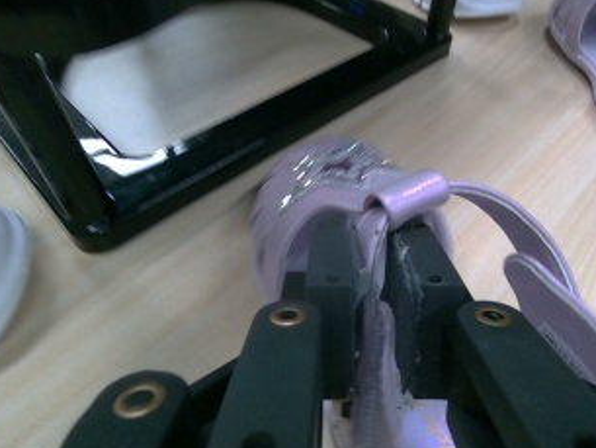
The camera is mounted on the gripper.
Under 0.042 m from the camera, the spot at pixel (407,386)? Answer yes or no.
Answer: no
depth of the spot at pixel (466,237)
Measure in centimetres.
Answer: Depth: 19.0 cm.
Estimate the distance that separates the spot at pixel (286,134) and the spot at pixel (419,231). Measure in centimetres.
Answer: That's roughly 13.9 cm.
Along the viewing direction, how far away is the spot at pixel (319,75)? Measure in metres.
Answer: About 0.251 m.
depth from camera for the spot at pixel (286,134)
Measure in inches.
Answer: It's roughly 8.8 in from the lens.
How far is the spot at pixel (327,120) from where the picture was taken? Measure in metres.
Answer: Around 0.238 m.
